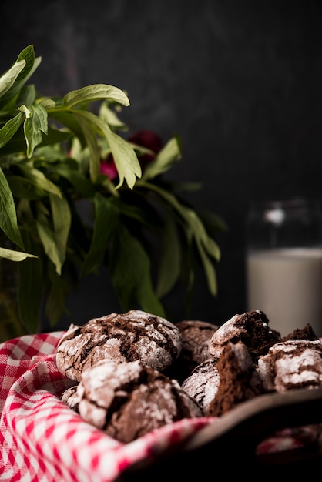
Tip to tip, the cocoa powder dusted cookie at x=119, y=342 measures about 60 millimetres.
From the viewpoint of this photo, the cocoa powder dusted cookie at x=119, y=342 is 438 millimetres away.
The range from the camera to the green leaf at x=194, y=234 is 677 millimetres.
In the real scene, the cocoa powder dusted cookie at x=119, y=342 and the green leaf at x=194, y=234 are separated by 249 millimetres, point to point.
